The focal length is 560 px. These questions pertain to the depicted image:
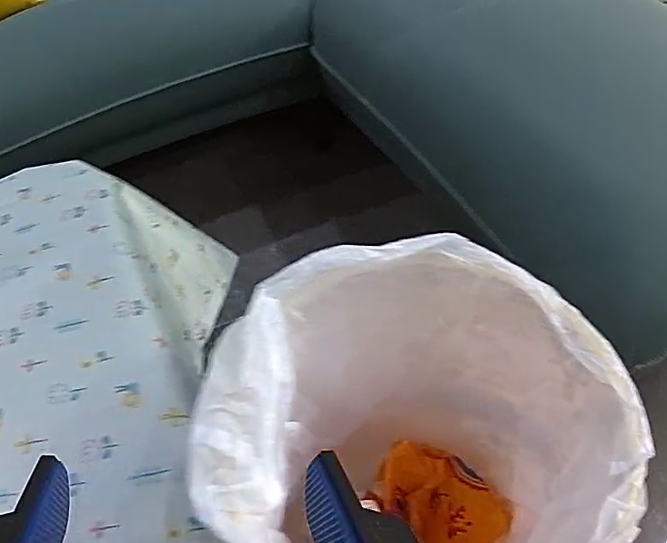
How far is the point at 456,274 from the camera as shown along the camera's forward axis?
37.1cm

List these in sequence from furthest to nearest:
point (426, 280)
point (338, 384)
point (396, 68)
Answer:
point (396, 68)
point (338, 384)
point (426, 280)

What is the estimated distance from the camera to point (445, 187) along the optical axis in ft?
2.246

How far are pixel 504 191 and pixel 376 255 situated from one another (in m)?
0.309

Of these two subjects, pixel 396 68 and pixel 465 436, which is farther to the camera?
pixel 396 68

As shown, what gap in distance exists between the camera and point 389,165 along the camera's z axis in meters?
1.191

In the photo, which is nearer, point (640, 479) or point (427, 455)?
point (640, 479)

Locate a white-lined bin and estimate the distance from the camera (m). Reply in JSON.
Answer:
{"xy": [448, 338], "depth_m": 0.409}

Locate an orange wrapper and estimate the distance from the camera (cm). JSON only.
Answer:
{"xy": [443, 502], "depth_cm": 43.9}

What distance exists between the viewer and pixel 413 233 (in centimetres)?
105.5

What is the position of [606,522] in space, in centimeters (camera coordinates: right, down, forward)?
(15.1, 12.1, 25.1)

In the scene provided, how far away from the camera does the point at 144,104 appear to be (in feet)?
2.839

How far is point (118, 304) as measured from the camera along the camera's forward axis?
0.378 meters

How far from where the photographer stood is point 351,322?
37.8 centimetres

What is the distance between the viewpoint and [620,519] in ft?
0.820

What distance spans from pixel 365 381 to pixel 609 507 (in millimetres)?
220

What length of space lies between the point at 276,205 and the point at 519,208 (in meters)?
0.620

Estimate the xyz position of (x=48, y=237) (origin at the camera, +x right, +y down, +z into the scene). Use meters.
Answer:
(-0.236, -0.033, 0.431)

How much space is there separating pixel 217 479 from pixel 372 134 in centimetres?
69.3
